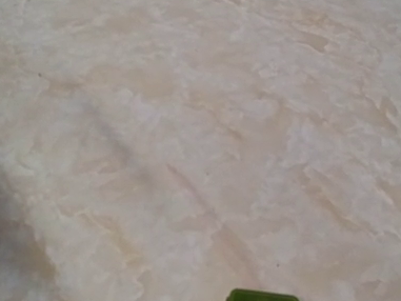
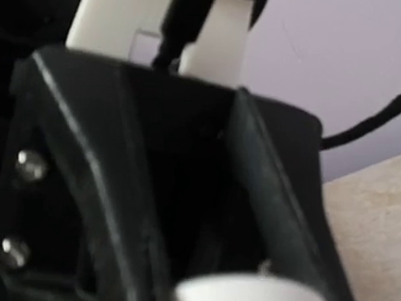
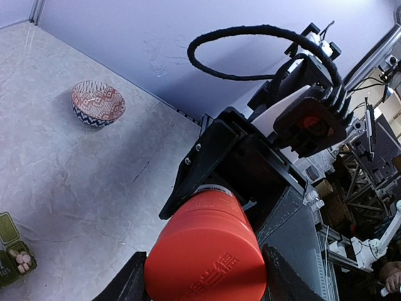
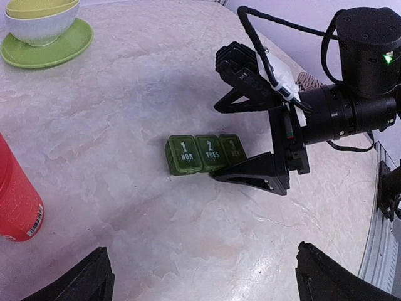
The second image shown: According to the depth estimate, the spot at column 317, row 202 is 12.3cm from the camera.
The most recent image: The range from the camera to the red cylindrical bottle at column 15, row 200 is 9.8cm.
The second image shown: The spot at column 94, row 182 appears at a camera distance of 10.6cm.
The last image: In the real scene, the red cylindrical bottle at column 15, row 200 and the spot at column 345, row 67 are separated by 26.1cm, point to point.
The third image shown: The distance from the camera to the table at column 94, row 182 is 34.3cm.
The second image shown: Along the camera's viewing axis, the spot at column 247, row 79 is 72.8cm out.
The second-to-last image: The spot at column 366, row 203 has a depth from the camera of 281.8cm.
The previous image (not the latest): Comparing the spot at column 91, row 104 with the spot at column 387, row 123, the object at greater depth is the spot at column 387, row 123.
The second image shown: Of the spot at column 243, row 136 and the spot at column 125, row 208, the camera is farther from the spot at column 243, row 136.
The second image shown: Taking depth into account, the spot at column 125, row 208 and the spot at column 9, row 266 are 5.2cm apart.
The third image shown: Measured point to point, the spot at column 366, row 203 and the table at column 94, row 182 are 387.0cm apart.
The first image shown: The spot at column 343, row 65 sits 50.1cm from the camera.
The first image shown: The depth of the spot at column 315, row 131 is 43.0cm.
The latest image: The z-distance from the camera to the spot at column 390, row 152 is 55.0cm.
